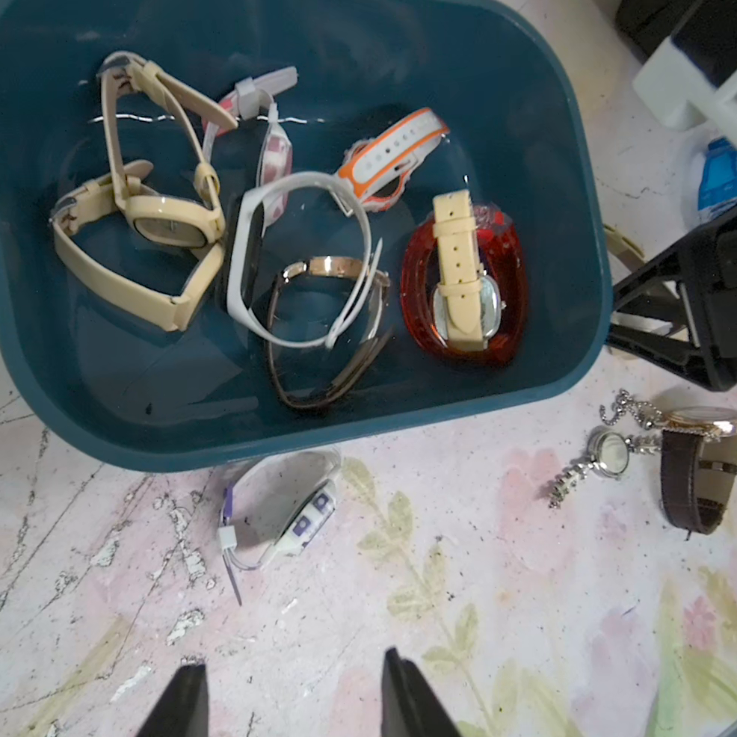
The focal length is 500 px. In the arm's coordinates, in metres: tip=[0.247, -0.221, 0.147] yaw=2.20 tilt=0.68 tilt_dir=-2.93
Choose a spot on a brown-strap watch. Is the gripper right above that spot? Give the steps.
Brown-strap watch: at (697, 470)
Spot straight below the gripper: (200, 574)
Offset right in the picture ≈ 0.277 m
Offset up in the picture ≈ 0.044 m
Picture right, in the arm's axes = (cos(yaw), sin(yaw)) = (cos(2.20), sin(2.20)) = (-0.589, 0.808)
Picture up, in the arm's axes = (-sin(yaw), cos(yaw)) = (-0.808, -0.589)
Move = offset right × picture right + offset up × picture up = 0.277 × (-0.589, 0.808) + 0.044 × (-0.808, -0.589) = (-0.199, 0.198) m
Target = tip + move = (0.247, -0.221) + (-0.199, 0.198) = (0.048, -0.023) m
Length of the move = √((-0.199)² + 0.198²) = 0.281 m
Lined up (within 0.02 m)? 0.281 ≥ 0.02, so no
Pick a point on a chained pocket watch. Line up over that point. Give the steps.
Chained pocket watch: at (607, 455)
Spot straight below the gripper: (200, 574)
Offset right in the picture ≈ 0.231 m
Offset up in the picture ≈ 0.053 m
Picture right, in the arm's axes = (cos(yaw), sin(yaw)) = (cos(2.20), sin(2.20)) = (-0.589, 0.808)
Picture up, in the arm's axes = (-sin(yaw), cos(yaw)) = (-0.808, -0.589)
Move = offset right × picture right + offset up × picture up = 0.231 × (-0.589, 0.808) + 0.053 × (-0.808, -0.589) = (-0.179, 0.155) m
Target = tip + move = (0.247, -0.221) + (-0.179, 0.155) = (0.068, -0.066) m
Length of the move = √((-0.179)² + 0.155²) = 0.237 m
Lined up before the move (within 0.02 m)? 0.237 ≥ 0.02, so no
